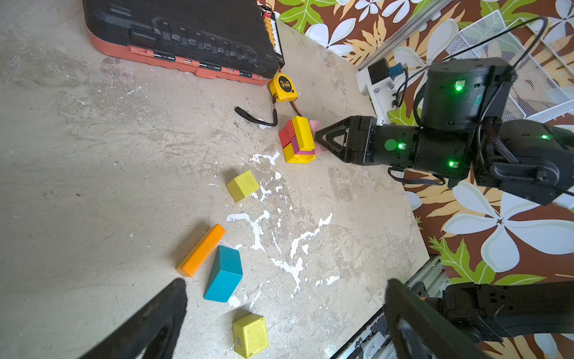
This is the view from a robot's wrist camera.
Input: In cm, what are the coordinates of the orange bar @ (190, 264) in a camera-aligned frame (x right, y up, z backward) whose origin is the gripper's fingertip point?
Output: (-9.9, -3.5, -11.6)
